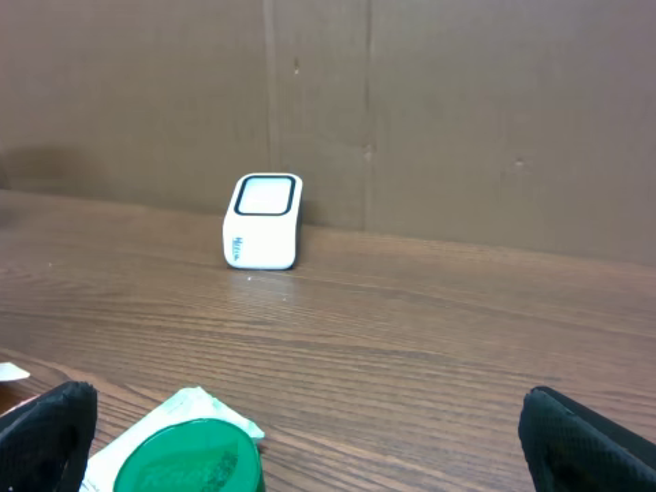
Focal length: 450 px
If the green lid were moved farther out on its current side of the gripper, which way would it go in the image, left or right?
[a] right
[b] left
[b] left
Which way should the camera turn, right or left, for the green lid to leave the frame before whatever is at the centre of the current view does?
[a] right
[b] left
[a] right
